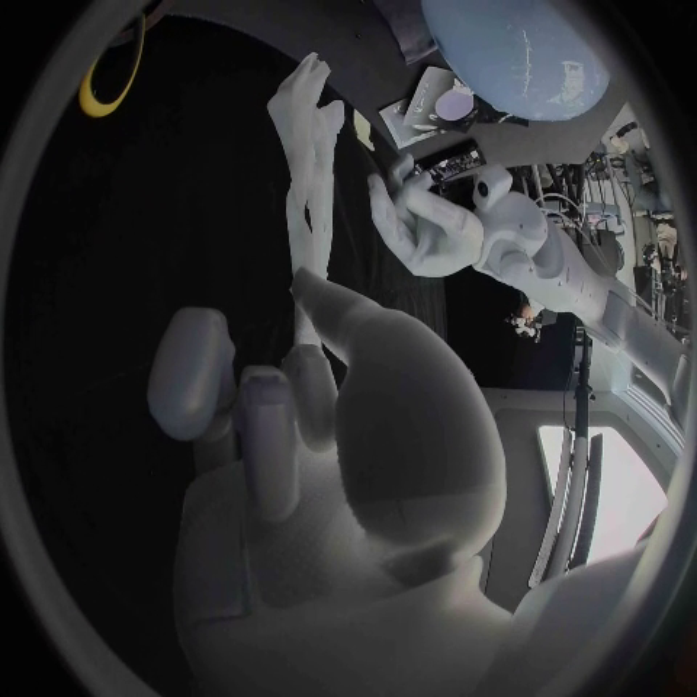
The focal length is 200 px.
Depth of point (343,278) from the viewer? 716 millimeters
